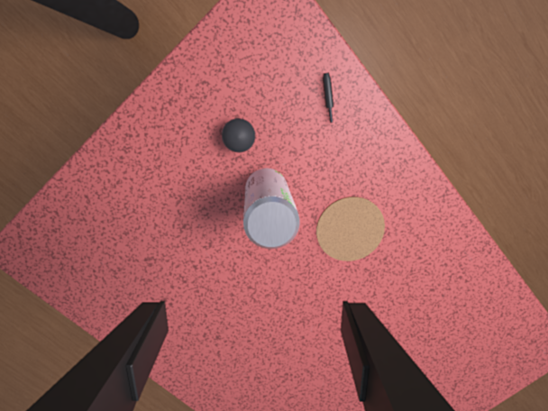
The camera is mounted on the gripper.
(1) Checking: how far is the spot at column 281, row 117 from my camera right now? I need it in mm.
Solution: The camera is 420 mm from the spot at column 281, row 117.
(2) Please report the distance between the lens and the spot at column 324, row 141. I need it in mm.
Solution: It's roughly 432 mm from the lens.
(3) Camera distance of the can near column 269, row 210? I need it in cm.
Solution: The depth is 31.4 cm.
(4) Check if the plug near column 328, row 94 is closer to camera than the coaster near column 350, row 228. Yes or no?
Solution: Yes
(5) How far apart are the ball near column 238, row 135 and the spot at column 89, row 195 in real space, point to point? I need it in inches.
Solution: Best guess: 8.3 in.
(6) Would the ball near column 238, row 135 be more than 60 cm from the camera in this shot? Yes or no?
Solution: No
